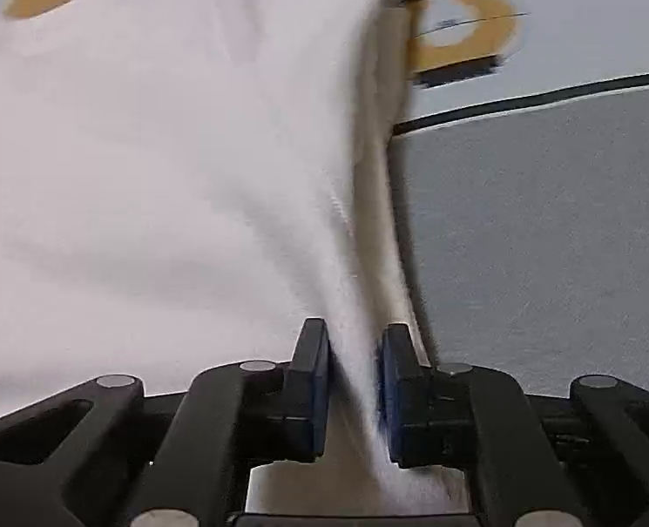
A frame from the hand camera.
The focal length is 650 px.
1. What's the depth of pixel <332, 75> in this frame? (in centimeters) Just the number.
18.4
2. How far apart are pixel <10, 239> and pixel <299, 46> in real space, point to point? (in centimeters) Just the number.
11.6
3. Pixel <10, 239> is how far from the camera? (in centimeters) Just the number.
20.3
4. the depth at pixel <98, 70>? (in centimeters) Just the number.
22.2
